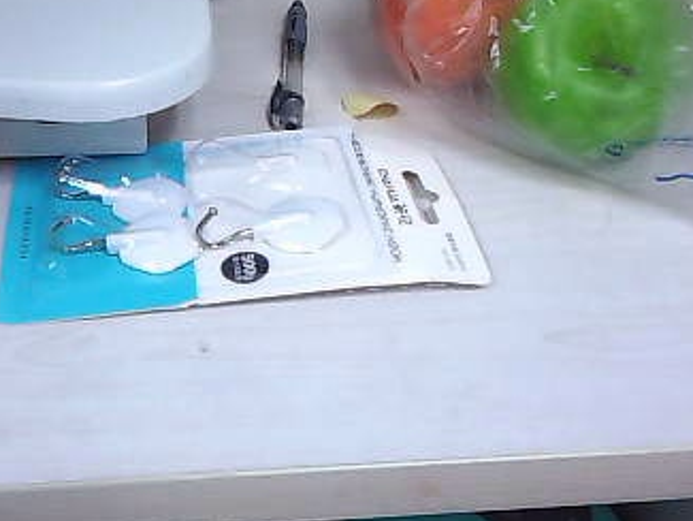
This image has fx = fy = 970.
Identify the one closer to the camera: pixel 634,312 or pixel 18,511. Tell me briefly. Pixel 18,511 is closer.
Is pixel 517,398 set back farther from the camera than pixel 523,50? no
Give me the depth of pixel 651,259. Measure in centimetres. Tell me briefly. It's 39.3 cm away.
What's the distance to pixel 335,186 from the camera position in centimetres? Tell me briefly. 40.4 cm, roughly.
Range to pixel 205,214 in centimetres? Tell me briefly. I'd say 38.0 cm.
